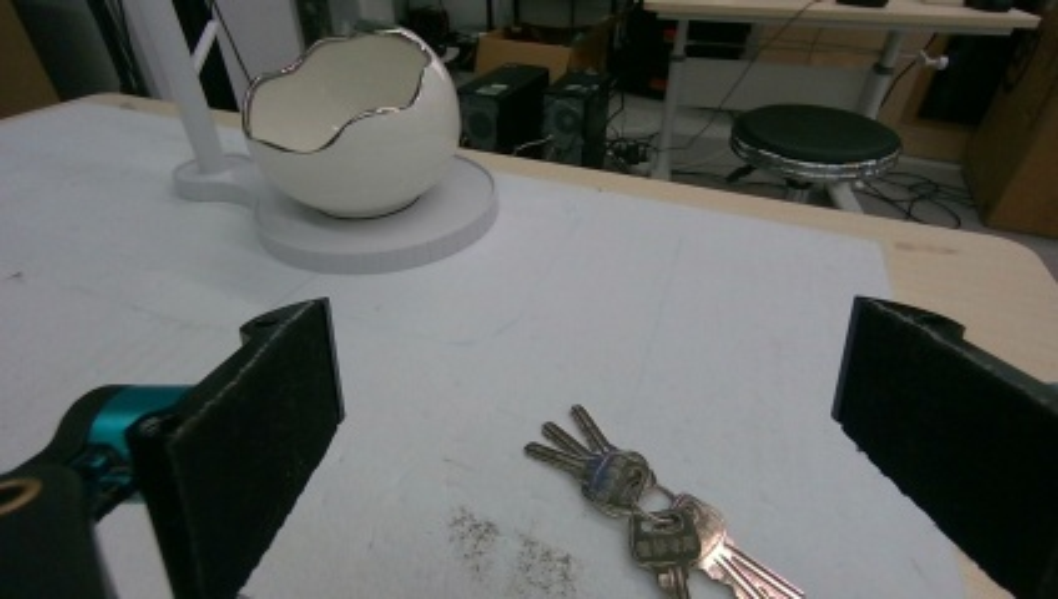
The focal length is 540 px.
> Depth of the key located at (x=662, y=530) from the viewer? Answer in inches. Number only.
7.6
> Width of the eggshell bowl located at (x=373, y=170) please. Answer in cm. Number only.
12.4
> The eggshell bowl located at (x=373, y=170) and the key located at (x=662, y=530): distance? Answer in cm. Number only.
24.0
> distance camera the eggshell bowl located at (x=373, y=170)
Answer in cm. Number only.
31.2
